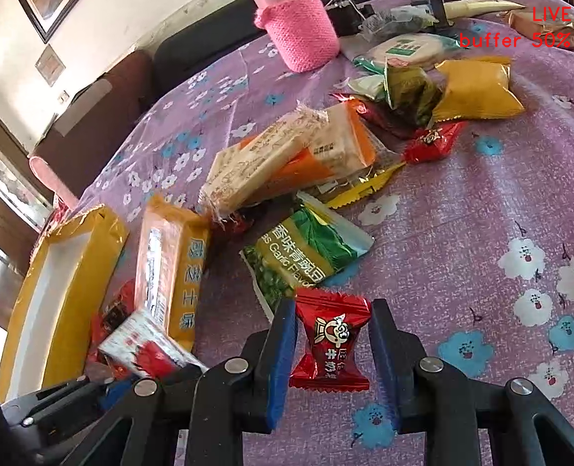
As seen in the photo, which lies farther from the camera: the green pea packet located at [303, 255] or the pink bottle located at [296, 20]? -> the pink bottle
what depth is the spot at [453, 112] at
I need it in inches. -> approx. 6.8 in
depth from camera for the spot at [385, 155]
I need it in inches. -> approx. 6.9 in
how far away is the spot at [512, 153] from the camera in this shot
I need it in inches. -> approx. 5.7 in
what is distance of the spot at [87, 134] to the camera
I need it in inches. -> approx. 47.9 in
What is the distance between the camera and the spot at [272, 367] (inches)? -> approx. 3.0 in
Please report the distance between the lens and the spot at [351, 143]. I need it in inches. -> approx. 6.5 in
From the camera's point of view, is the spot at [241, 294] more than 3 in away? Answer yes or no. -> yes
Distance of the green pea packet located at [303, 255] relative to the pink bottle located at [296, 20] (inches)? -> approx. 11.4 in
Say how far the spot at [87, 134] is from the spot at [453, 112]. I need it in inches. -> approx. 61.9 in
